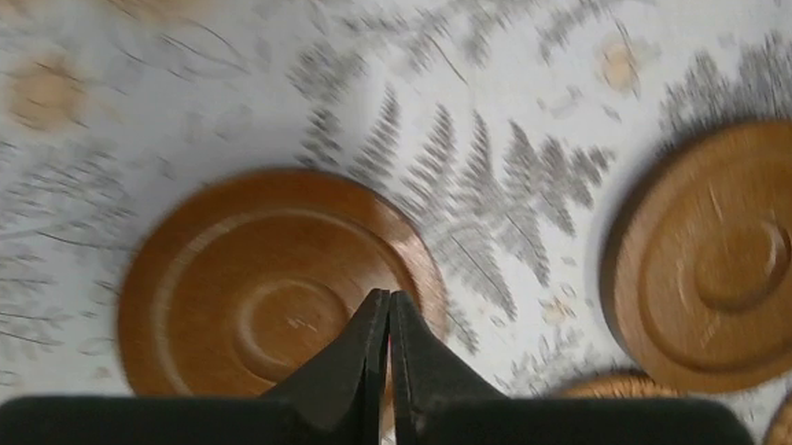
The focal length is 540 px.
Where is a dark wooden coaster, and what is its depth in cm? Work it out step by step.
Pixel: (257, 271)
Endpoints: (118, 328), (414, 231)
Size in the image = sqrt((414 - 118)^2 + (328 - 231)^2) = 311 px
Real size: about 10.3 cm
Distance = focal length * real size / size in the image = 540 * 10.3 / 311 = 17.9 cm
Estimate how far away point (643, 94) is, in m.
0.184
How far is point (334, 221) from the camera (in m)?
0.175
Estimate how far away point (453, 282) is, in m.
0.194
